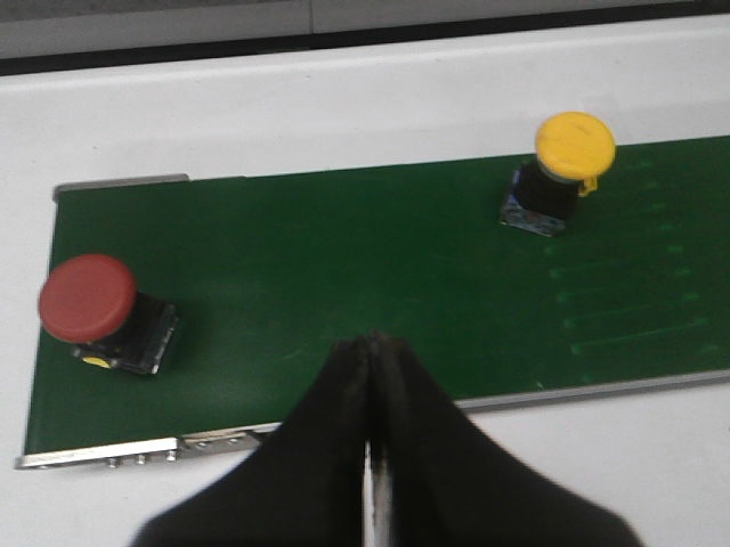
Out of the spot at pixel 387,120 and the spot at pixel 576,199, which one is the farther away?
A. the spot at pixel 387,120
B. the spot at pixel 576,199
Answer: A
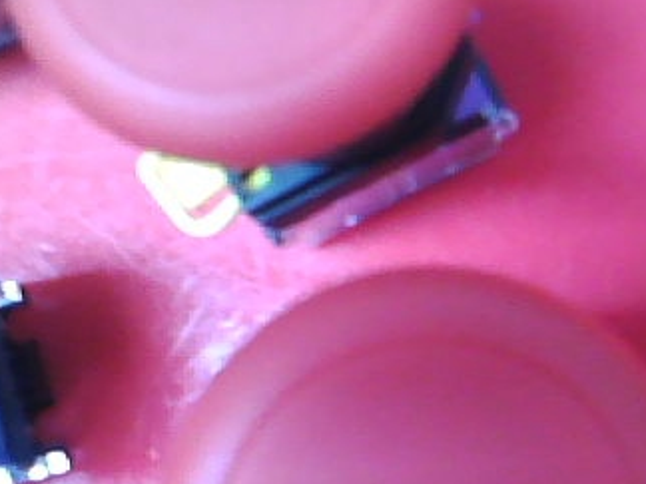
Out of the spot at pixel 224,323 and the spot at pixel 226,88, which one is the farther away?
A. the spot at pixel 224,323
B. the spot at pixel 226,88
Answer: A
